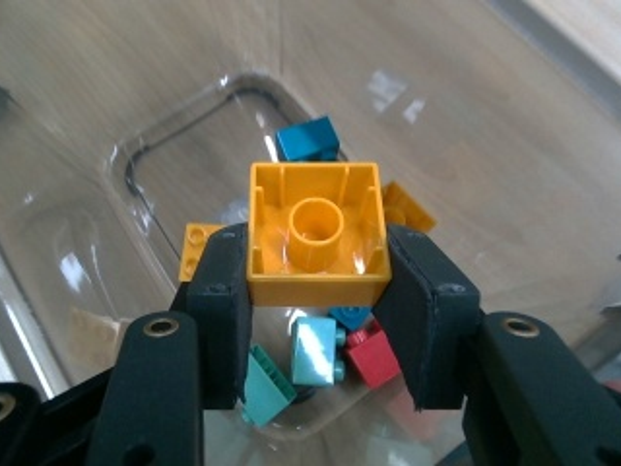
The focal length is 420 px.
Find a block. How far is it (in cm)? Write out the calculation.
Pixel: (328, 247)
Edge pixels: (318, 164), (318, 305)
Apparent span = 305 - 164 = 141 px
Actual span ≈ 3.4 cm
Distance = focal length × actual span / apparent span = 420 × 3.4 / 141 = 10.1 cm
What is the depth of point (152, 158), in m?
0.254
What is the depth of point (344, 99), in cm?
26.1
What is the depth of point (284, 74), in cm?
26.7
